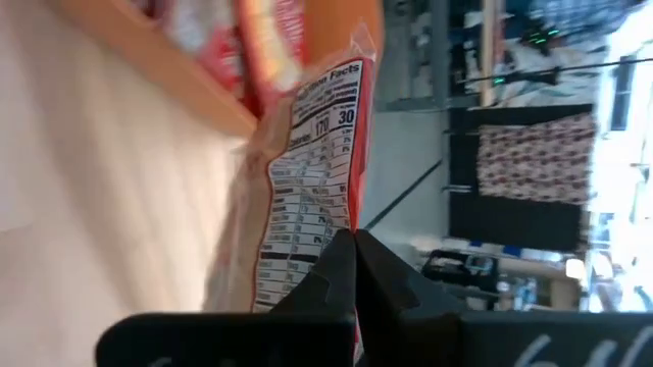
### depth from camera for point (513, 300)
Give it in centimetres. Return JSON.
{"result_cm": 338.9}

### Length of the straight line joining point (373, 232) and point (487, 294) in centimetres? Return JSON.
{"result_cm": 161.3}

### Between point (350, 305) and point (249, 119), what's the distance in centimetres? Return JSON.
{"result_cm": 21.4}

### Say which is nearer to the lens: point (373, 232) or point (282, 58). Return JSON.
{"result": "point (282, 58)"}

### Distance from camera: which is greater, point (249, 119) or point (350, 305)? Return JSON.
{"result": "point (249, 119)"}

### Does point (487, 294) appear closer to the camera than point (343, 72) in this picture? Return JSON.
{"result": false}

